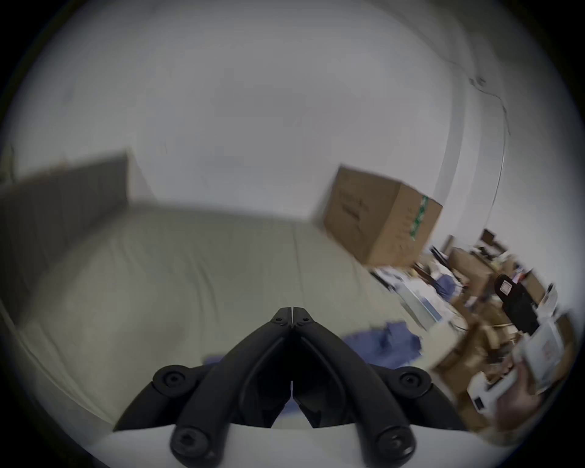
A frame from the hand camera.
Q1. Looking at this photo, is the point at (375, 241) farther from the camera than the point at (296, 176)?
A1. No

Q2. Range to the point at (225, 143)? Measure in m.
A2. Roughly 0.949 m.

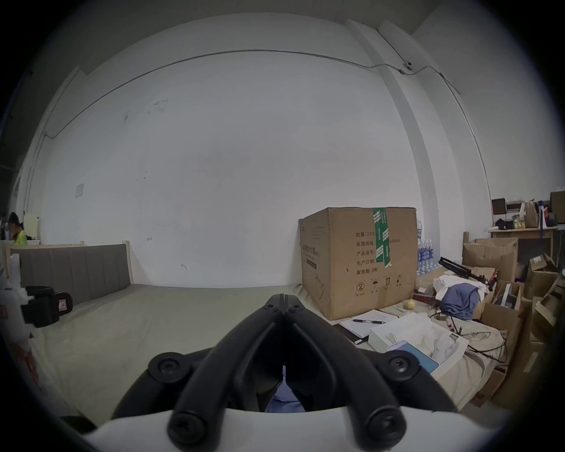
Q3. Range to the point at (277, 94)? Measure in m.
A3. Roughly 1.325 m.

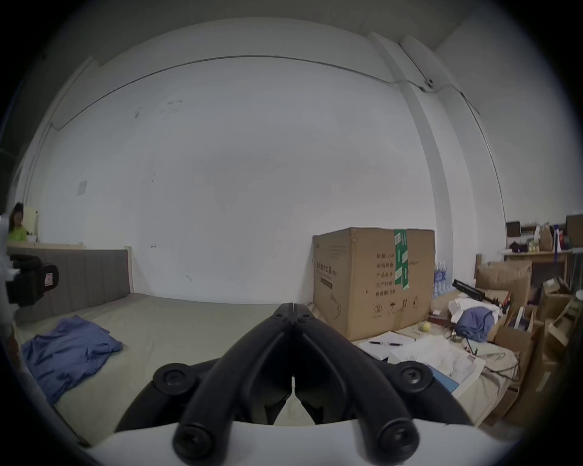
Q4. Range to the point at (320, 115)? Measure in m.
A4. Roughly 1.385 m.

